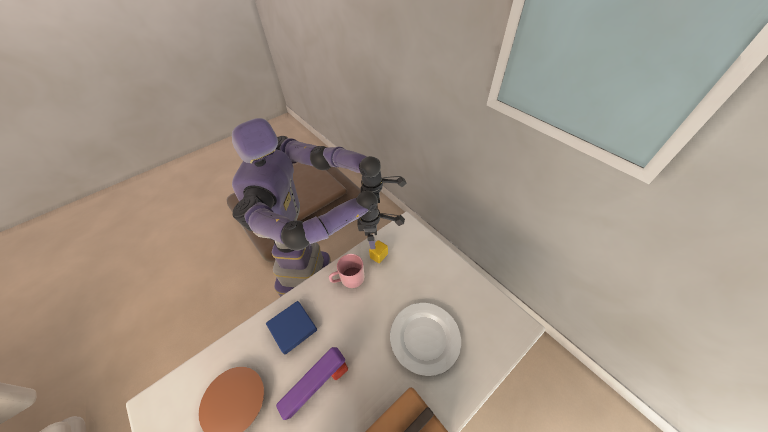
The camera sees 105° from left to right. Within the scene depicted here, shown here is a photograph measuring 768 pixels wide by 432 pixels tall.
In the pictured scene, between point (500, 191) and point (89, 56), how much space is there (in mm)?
3073

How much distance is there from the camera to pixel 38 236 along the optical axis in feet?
8.023

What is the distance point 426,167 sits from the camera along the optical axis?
1.957 meters

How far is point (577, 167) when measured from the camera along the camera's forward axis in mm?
1174

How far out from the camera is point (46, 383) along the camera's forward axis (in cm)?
174.6

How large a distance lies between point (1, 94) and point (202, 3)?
4.984 feet

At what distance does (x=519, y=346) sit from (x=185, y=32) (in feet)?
10.681

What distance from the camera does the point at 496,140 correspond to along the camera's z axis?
141.0 centimetres

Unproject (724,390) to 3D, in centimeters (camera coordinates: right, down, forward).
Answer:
(134.3, 68.8, 117.6)

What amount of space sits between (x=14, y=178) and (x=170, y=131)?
112.8cm

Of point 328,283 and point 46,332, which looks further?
point 46,332

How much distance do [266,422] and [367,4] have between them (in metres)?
1.895

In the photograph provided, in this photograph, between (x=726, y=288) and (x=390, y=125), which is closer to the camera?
(x=726, y=288)

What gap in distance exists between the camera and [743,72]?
688 mm

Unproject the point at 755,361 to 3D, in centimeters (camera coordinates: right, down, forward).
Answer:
(129.3, 50.6, 103.8)

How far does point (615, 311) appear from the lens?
138.5cm

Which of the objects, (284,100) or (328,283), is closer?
(328,283)

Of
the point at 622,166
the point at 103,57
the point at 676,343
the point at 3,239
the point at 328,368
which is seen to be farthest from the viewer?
the point at 3,239

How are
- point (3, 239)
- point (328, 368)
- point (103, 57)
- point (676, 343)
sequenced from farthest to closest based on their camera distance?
point (3, 239), point (103, 57), point (676, 343), point (328, 368)

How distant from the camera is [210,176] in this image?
2852mm

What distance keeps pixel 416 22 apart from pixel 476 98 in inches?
18.42

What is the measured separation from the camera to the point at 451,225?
208.1 cm

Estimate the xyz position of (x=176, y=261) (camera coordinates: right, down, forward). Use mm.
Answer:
(-1569, 344, 2255)
